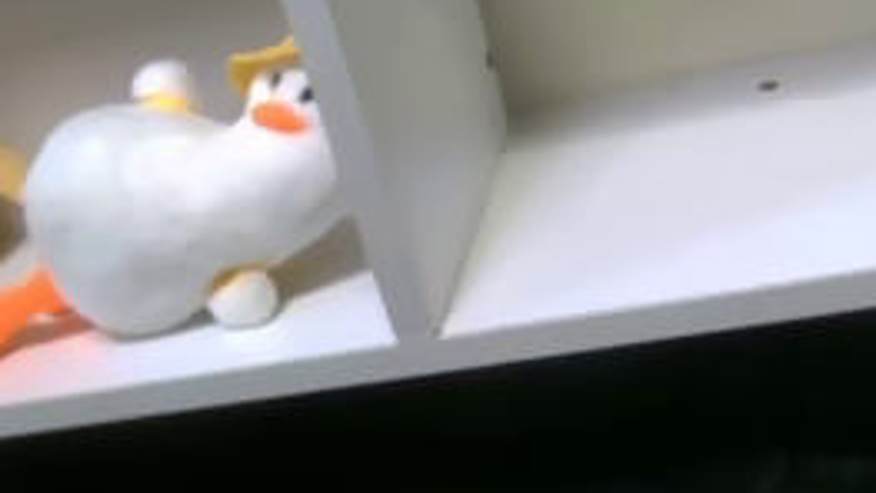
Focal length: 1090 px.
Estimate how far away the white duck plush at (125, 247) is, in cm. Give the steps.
Actual span ≈ 7.6 cm
Endpoints: (101, 107), (140, 333)
Span in pixels = √((140 - 101)² + (333 - 107)²) = 229 px
Depth = focal length × actual span / span in pixels = 1090 × 7.6 / 229 = 36.2 cm
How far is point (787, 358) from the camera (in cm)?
41.5
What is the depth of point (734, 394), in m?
0.407
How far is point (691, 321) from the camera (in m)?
0.311
